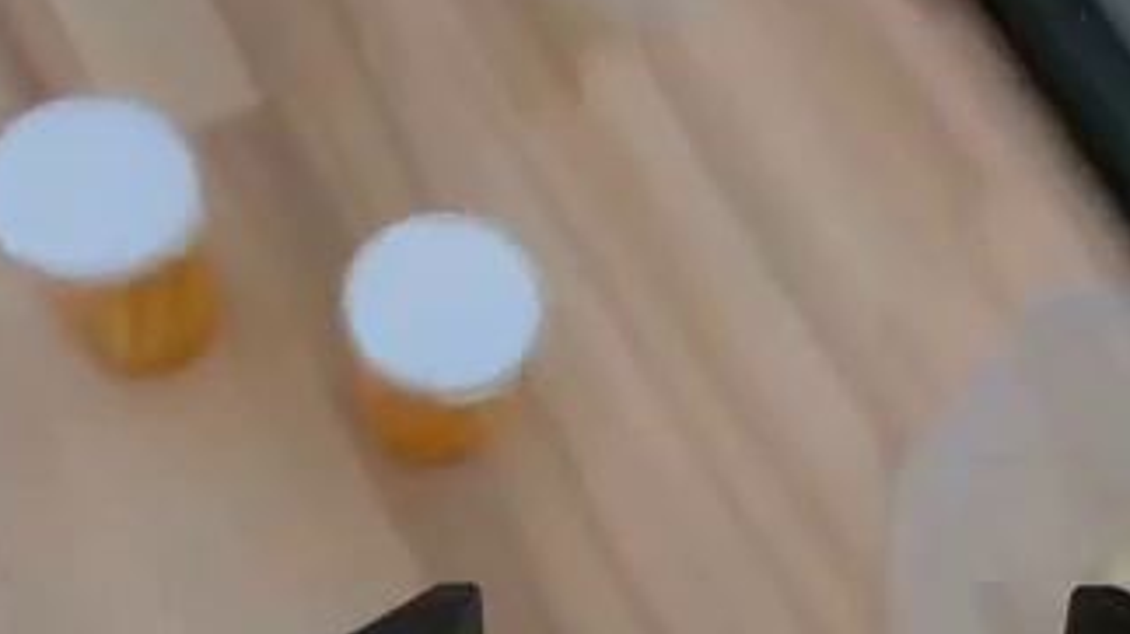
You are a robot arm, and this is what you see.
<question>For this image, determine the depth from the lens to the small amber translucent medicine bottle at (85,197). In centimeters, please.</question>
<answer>~24.5 cm</answer>
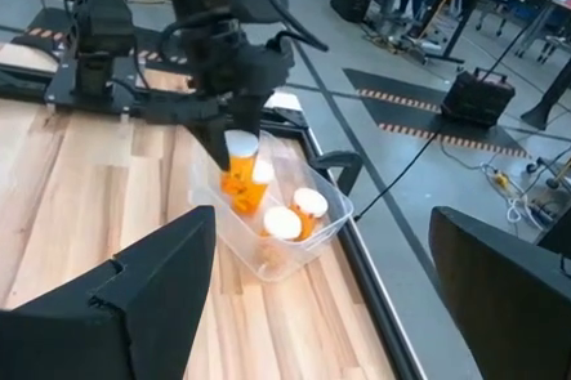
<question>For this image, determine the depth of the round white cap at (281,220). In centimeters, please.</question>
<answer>~49.7 cm</answer>
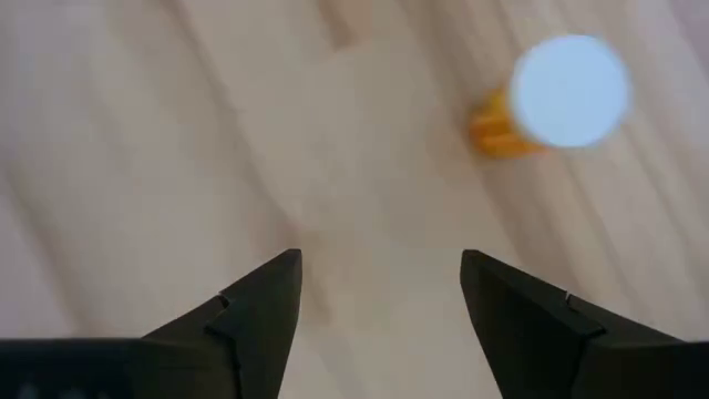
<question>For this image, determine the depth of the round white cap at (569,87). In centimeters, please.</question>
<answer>~13.5 cm</answer>
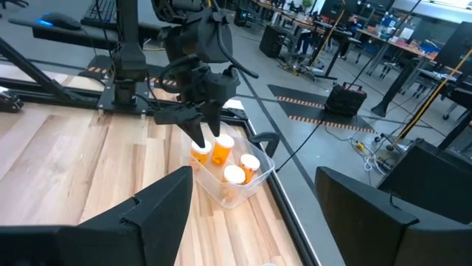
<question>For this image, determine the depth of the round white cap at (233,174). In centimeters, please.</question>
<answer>~49.4 cm</answer>
